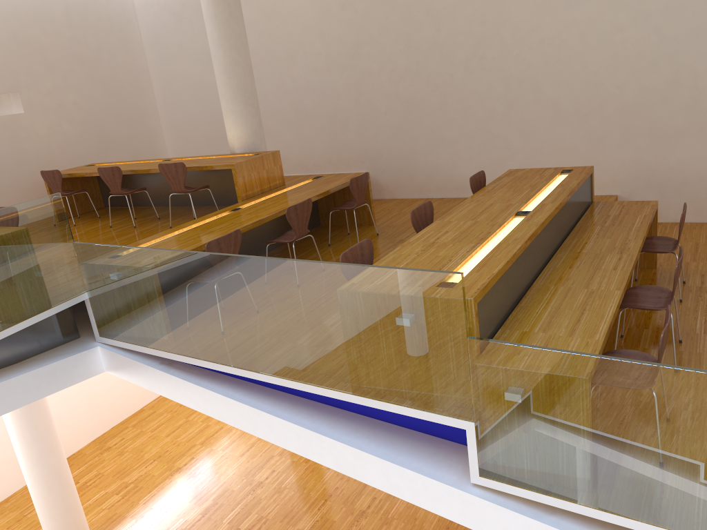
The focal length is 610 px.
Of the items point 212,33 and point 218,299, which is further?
point 212,33

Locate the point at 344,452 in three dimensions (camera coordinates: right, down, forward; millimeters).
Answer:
(-54, 1076, 3515)

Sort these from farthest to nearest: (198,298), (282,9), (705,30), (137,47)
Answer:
1. (137,47)
2. (282,9)
3. (705,30)
4. (198,298)

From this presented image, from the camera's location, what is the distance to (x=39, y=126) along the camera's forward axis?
8131 mm

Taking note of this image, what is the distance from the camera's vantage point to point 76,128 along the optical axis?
859 centimetres

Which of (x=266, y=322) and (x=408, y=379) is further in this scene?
(x=266, y=322)

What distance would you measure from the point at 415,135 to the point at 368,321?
5020 millimetres

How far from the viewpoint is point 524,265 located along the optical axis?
3681mm

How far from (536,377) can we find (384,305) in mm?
803

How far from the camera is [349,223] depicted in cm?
711

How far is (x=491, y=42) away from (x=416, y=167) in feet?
5.75

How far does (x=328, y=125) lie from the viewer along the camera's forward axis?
8336 mm

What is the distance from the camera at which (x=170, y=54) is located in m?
9.31

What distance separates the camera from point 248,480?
7.36 m

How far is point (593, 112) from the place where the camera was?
21.7ft

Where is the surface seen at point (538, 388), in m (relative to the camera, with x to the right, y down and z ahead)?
(0.82, 0.55, 2.72)

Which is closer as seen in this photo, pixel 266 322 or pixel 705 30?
pixel 266 322

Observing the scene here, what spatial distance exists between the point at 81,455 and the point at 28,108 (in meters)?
4.81

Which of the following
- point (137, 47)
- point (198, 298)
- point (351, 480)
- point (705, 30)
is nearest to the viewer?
point (198, 298)

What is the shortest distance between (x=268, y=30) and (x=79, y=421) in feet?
20.1

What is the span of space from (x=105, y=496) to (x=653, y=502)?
6.99m

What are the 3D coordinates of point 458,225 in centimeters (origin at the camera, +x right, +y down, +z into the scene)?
(72, -27, 417)

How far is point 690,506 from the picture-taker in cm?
250
